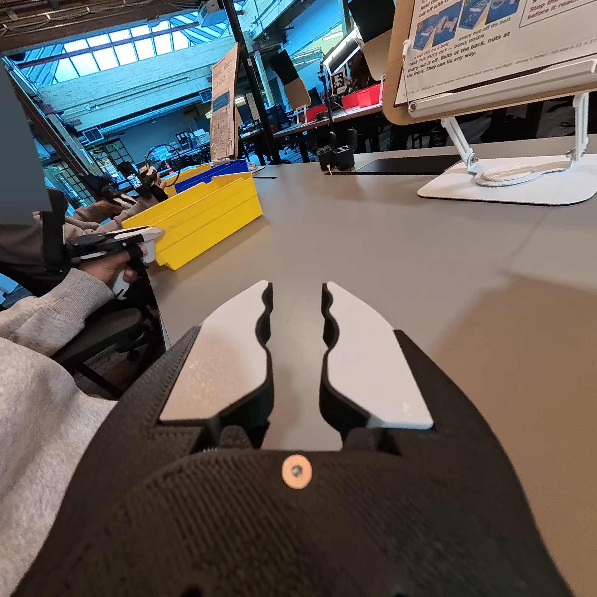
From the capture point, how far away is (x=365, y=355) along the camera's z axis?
8.4 cm

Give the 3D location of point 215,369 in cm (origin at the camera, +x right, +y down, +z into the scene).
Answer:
(-2.6, 2.2, 7.7)

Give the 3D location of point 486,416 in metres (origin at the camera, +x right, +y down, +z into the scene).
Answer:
(0.126, 0.079, 0.168)

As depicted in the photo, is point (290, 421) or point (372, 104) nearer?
point (290, 421)

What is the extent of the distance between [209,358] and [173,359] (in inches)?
0.45

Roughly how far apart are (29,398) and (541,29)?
62.0cm

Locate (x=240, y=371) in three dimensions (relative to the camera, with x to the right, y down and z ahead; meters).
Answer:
(-0.018, 0.022, 0.077)

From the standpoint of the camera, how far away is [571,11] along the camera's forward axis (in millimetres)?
237

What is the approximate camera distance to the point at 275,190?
832 millimetres

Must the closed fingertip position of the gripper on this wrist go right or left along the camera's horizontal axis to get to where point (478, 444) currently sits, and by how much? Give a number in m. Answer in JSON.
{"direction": "right", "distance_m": 0.043}

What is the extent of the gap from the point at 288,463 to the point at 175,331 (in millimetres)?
358

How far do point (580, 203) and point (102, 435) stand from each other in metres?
0.485

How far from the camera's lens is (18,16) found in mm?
3570

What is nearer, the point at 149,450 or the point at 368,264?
the point at 149,450

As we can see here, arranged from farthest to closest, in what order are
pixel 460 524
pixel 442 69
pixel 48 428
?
1. pixel 442 69
2. pixel 48 428
3. pixel 460 524

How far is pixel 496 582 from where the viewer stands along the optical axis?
38 millimetres

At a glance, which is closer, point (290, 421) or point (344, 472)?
point (344, 472)

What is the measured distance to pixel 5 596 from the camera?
5.65 inches

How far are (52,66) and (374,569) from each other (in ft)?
27.233

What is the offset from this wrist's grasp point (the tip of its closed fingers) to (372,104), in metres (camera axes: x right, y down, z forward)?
(0.581, -1.523, 1.831)

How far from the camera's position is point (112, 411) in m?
0.065

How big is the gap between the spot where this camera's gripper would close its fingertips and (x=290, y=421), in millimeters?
126

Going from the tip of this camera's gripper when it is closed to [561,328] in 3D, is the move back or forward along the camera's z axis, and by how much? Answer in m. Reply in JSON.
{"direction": "forward", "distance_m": 0.052}

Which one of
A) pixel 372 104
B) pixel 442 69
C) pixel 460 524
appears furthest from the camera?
pixel 372 104

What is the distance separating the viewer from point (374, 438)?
6.0 centimetres

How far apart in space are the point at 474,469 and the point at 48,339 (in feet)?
1.612

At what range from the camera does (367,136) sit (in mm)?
2341
